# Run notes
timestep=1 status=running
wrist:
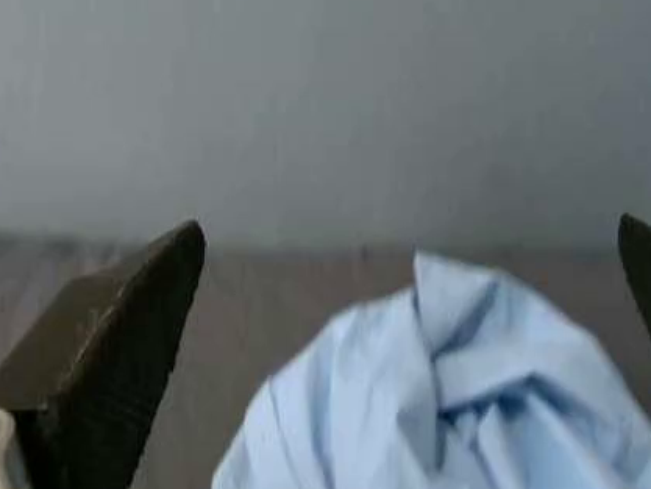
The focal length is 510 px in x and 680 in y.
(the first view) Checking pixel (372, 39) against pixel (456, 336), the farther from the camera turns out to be pixel (372, 39).
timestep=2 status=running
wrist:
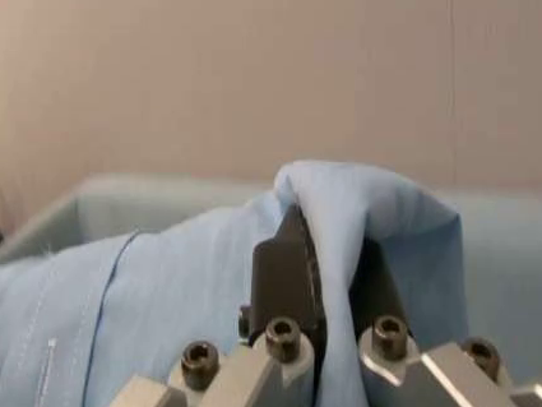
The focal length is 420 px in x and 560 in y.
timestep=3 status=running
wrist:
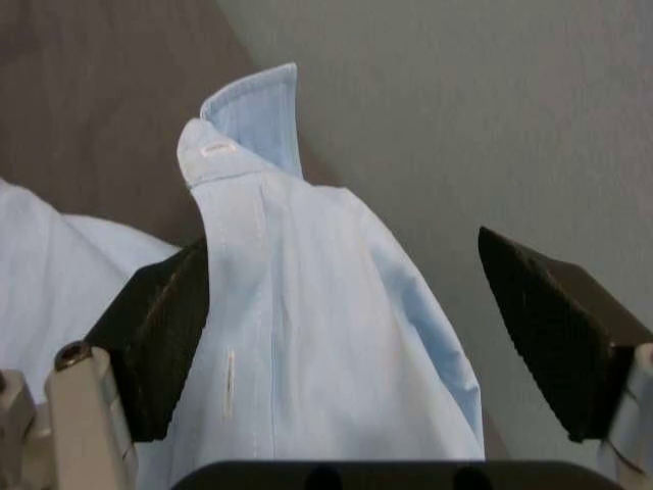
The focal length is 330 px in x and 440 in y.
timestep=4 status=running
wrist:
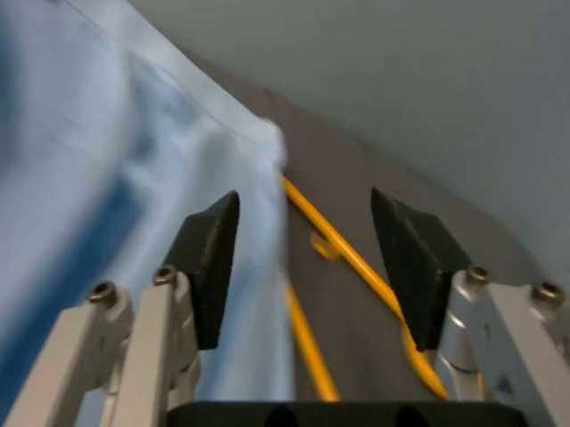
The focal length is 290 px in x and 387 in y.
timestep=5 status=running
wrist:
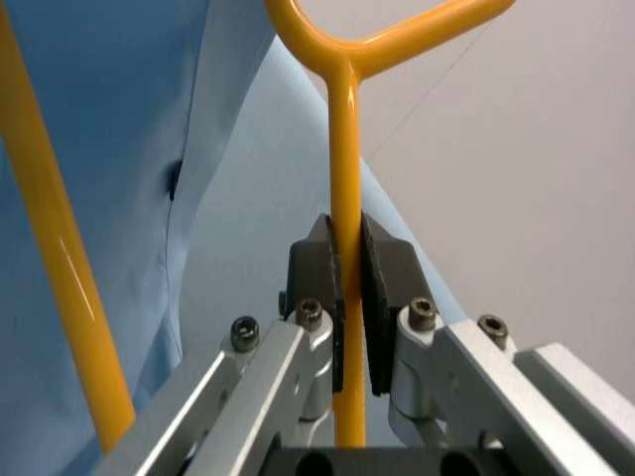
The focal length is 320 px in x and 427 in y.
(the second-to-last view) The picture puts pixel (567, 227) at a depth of 360 millimeters.
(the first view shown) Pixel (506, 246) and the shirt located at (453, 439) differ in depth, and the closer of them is the shirt located at (453, 439).
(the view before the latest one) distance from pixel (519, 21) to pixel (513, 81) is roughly 48 millimeters
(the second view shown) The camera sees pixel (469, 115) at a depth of 554 millimeters.
